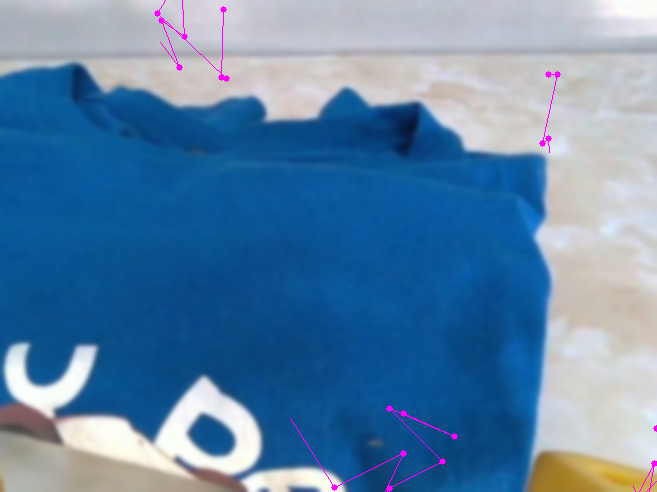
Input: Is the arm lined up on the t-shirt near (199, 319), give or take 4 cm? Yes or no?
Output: Yes.
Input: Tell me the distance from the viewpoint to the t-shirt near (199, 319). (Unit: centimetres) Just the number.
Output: 15.7
